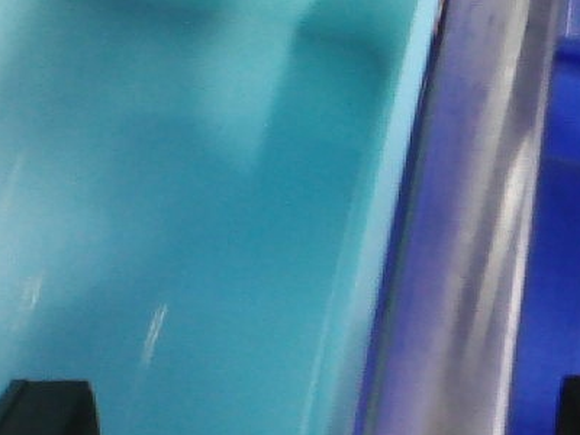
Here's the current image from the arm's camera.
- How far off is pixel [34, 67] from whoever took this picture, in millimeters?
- 247 mm
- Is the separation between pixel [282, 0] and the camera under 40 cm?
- yes
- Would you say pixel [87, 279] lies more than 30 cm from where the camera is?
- no
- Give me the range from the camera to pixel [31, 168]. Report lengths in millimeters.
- 237 mm
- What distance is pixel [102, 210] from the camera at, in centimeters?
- 23 cm
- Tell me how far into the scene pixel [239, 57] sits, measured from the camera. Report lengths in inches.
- 10 in
